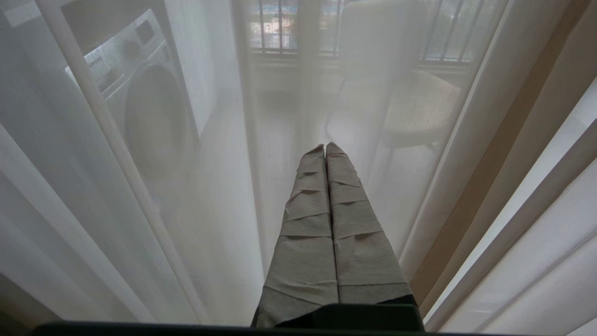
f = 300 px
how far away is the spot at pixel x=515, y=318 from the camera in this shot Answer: about 74.6 cm
